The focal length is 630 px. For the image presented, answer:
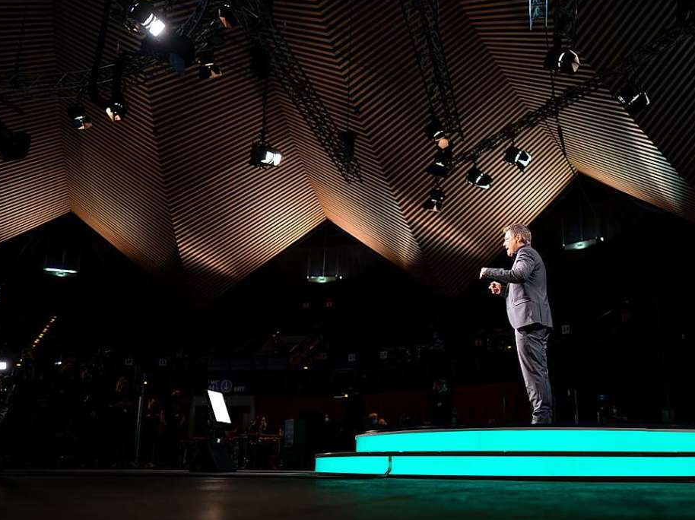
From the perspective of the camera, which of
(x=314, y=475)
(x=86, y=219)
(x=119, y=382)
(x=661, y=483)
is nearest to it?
(x=661, y=483)

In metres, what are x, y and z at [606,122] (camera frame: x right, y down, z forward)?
(3.87, -2.07, 9.42)

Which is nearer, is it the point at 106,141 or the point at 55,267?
the point at 106,141

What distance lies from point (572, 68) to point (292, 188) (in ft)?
23.7

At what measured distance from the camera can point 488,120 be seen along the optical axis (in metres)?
10.5

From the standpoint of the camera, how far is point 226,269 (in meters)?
14.3

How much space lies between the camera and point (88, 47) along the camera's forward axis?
31.3 feet

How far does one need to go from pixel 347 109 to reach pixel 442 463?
7299mm

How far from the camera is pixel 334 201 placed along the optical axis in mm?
13401

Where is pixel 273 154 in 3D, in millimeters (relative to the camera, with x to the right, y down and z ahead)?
(-1139, -1618, 9682)

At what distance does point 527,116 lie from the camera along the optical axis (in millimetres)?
9866

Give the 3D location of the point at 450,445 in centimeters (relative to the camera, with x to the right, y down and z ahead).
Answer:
(69, 124, 427)

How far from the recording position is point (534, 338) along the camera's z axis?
437cm

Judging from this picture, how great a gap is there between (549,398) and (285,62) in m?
6.87

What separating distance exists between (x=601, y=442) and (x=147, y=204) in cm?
1056

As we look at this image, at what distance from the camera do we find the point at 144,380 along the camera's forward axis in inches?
387

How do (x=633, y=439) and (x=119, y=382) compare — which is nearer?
(x=633, y=439)

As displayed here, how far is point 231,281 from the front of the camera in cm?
1471

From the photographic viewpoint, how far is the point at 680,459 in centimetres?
355

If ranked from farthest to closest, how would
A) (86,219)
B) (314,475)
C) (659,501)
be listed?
(86,219)
(314,475)
(659,501)

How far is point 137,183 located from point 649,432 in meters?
10.5

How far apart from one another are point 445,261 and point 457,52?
4.77 metres

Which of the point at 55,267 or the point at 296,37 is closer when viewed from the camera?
the point at 296,37
